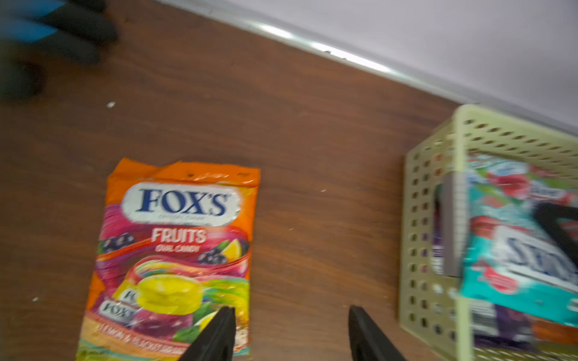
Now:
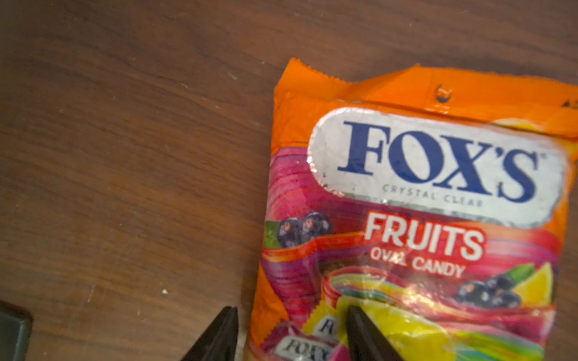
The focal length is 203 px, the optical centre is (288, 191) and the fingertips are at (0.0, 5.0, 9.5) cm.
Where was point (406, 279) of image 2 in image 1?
[173, 258]
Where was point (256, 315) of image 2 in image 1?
[89, 294]
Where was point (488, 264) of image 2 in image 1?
[209, 243]
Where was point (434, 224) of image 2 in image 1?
[183, 229]
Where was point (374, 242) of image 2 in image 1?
[157, 242]
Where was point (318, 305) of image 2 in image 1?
[123, 282]
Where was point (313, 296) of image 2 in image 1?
[121, 277]
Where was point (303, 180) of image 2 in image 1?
[118, 218]
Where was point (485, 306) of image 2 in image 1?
[211, 263]
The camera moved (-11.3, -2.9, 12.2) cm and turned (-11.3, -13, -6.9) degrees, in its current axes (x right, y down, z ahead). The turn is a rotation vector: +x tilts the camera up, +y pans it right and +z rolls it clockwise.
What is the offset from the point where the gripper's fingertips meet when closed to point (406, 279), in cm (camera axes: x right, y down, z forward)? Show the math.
Match in image 1: (173, 258)
Lens distortion: small
Corrected for the turn = (173, 258) rotated by (11.3, 13, 6.9) degrees = (227, 202)
Parallax in x = 227 - 406 = -179 px
Pixels from centre = 227 - 288 = -61 px
Depth = (focal length · move right - pixels from centre · move ahead) / parallax = (203 · (-11.3) - (-61) · 12.2) / (-179) = (-2293.9 - (-744.2)) / (-179) = -1549.7 / (-179) = 8.7 cm
Right of the camera ≈ 5.0 cm
Down from the camera ≈ 3.5 cm
Offset = (right, down, depth) - fingertips = (5.0, 3.5, 8.7) - (0.0, 5.0, 9.5) = (5.0, -1.5, -0.8) cm
Between the fingers? no
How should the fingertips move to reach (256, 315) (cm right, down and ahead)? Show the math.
Match in image 1: (89, 294)
Lens distortion: small
Corrected for the turn = (89, 294) rotated by (11.3, 13, 6.9) degrees = (166, 219)
Parallax in y = 219 - 315 = -96 px
Pixels from centre = 219 - 191 = 28 px
Depth = (focal length · move down - pixels from centre · move ahead) / parallax = (203 · (-2.9) - 28 · 12.2) / (-96) = (-588.7 - 341.6) / (-96) = -930.3 / (-96) = 9.7 cm
Right of the camera ≈ -1.5 cm
Down from the camera ≈ 5.5 cm
Offset = (right, down, depth) - fingertips = (-1.5, 5.5, 9.7) - (0.0, 5.0, 9.5) = (-1.5, 0.5, 0.2) cm
Between the fingers? yes
